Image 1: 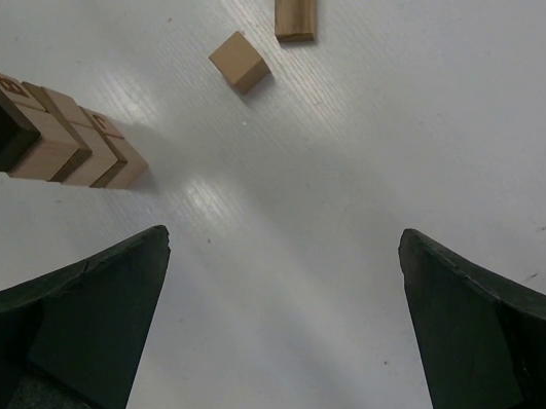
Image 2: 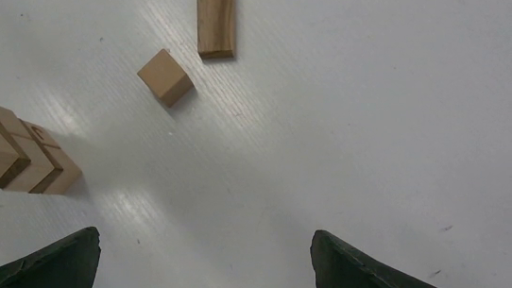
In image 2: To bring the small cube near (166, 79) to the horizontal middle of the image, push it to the right.
